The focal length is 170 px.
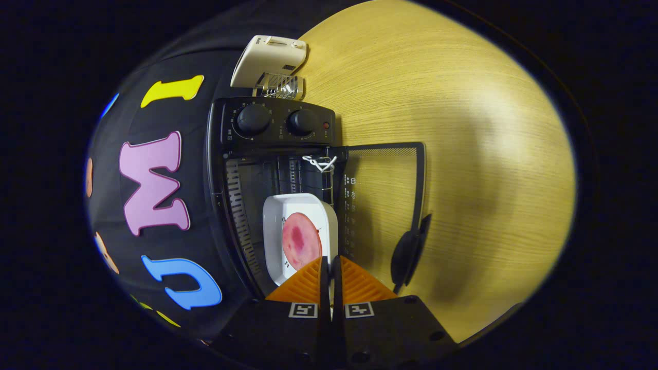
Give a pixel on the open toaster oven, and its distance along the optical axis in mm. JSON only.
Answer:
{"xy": [277, 124], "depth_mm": 162}

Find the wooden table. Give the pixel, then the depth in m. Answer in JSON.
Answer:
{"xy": [463, 128], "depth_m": 0.124}

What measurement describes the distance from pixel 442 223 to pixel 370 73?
0.256 metres

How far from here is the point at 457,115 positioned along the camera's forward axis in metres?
0.125

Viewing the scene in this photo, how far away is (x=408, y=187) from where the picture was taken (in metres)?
0.182

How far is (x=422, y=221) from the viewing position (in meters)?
0.169

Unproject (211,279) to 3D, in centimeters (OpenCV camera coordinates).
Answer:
(-42.7, 36.9, 35.9)

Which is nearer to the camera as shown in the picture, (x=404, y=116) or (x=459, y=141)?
(x=459, y=141)

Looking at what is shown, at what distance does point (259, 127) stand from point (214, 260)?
0.542 m

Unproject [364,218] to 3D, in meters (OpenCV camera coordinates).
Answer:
(0.043, 0.049, 0.229)

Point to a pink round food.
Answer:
(300, 241)

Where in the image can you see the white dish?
(274, 216)

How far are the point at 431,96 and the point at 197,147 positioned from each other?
622 mm

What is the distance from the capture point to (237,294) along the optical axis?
412 mm

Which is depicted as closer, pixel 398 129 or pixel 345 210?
pixel 398 129

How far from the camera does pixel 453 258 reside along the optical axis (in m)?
0.140

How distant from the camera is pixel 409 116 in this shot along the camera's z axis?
0.167 m

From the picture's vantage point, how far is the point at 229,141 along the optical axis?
5.33 inches

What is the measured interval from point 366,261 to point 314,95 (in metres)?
0.346

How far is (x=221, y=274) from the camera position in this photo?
1.298 feet

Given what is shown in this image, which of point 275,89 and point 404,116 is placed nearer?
point 404,116
